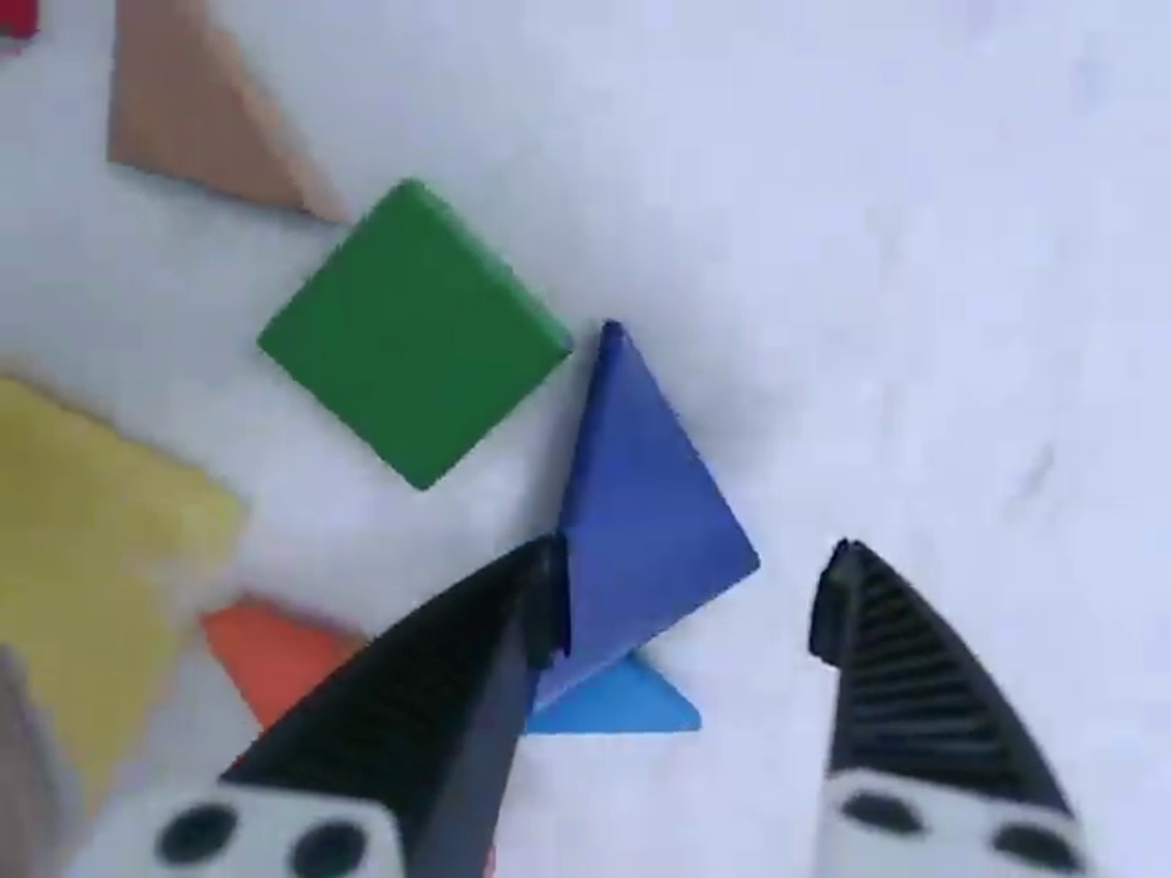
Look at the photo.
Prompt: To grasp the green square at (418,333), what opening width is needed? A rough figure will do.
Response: About 0.04 m

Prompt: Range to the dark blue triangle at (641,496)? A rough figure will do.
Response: About 0.13 m

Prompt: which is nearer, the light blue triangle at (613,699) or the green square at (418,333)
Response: The green square

